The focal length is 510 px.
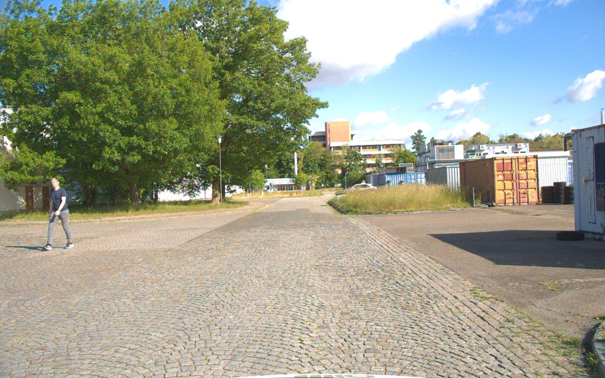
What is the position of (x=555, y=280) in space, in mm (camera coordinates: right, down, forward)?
(3735, 1357, 7669)

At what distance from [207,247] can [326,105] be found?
94.7 ft

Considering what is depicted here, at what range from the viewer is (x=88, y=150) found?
31336 mm

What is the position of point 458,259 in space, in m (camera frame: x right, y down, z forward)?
(3.00, 1.40, 10.10)

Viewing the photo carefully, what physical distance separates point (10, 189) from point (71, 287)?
23.5 metres

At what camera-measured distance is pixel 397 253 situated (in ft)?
37.7

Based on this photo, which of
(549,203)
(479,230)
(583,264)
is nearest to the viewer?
(583,264)

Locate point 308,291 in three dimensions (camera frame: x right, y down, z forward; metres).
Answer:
(0.01, 1.49, 7.54)

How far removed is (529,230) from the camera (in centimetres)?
1474

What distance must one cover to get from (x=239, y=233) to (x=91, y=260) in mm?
6397

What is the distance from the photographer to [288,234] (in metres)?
16.5

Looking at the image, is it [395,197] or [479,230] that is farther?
[395,197]

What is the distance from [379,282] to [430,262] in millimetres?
2353

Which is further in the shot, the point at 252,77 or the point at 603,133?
the point at 252,77

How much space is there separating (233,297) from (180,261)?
440cm

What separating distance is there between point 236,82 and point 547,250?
107 ft

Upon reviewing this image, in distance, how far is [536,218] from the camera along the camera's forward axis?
1864cm

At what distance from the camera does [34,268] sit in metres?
10.8

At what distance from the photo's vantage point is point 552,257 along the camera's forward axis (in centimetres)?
961

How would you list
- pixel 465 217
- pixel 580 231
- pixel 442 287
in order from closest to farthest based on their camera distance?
pixel 442 287 < pixel 580 231 < pixel 465 217

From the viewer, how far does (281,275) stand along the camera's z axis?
898 cm

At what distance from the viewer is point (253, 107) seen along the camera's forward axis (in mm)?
42303

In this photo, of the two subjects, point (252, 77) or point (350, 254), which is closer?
point (350, 254)
